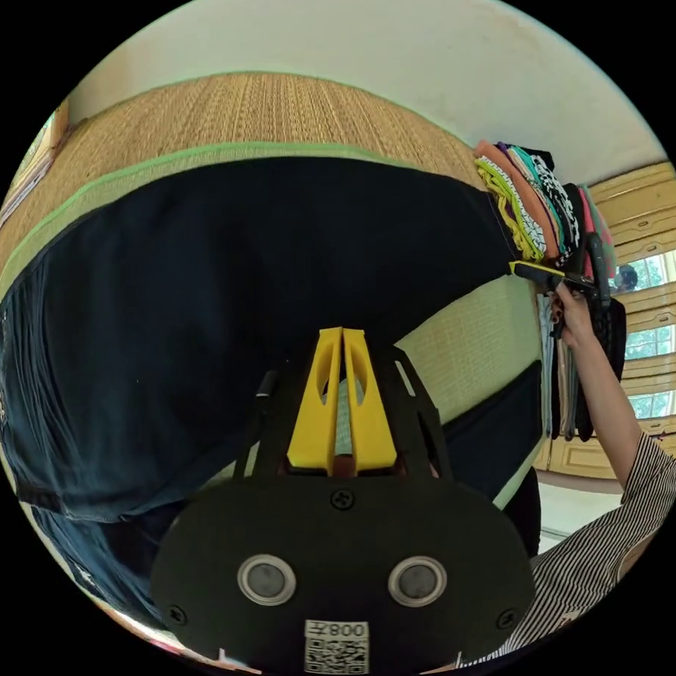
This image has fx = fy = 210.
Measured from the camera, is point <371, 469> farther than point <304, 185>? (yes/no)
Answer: No
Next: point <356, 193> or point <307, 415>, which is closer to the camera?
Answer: Point <307, 415>
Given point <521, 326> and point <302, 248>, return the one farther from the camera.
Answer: Point <521, 326>
